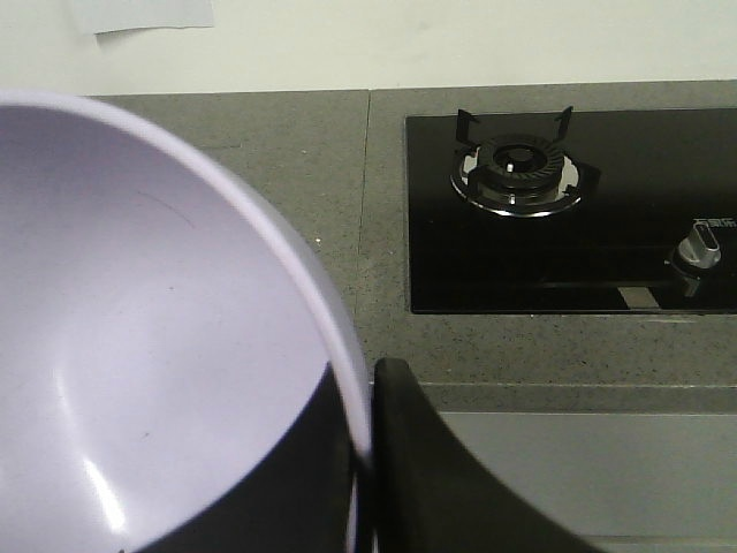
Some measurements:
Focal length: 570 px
From the camera, how far is the bowl seen at (x=151, y=347) (millimeters)? Just the number.
Answer: 165
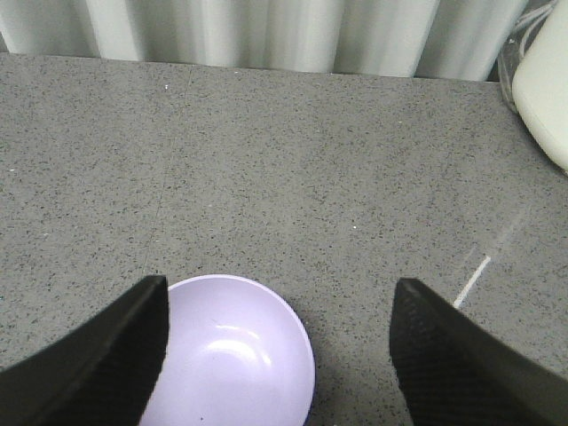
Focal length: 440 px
From the camera, how far is the round lavender plastic bowl seen at (x=232, y=359) (millimeters)? Just the number.
Answer: 337
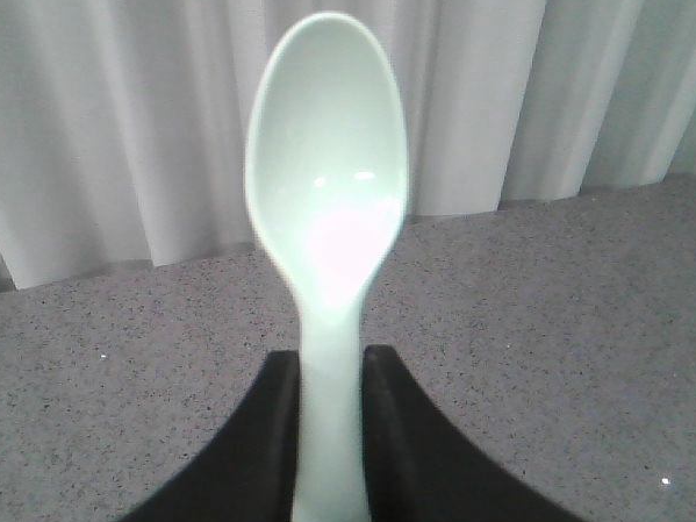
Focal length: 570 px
From the camera, how far is the mint-green spoon seen at (x=325, y=220) (millimeters)? Just the number.
Answer: 142
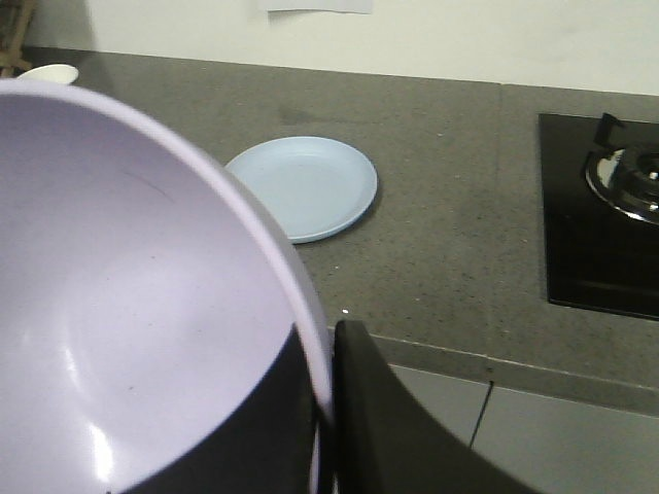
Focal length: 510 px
From the camera, how far is the spot at (x=266, y=46) (millimeters)? Just the number.
Answer: 1008
